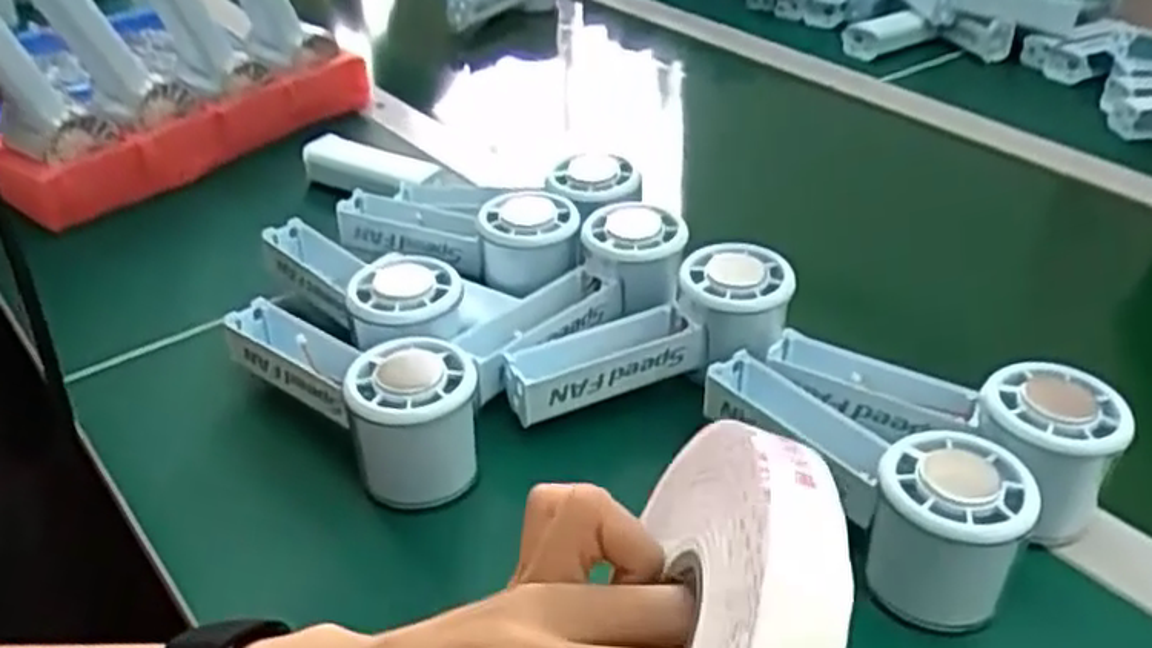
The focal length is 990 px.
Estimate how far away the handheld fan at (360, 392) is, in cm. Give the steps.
Edge pixels: (225, 339), (478, 398)
True size ≈ 12.5 cm
Size in the image = √((478 − 225)² + (398 − 339)²) = 260 px
Distance from the camera = focal length × true size ÷ size in the image = 990 × 12.5 ÷ 260 = 47.6 cm
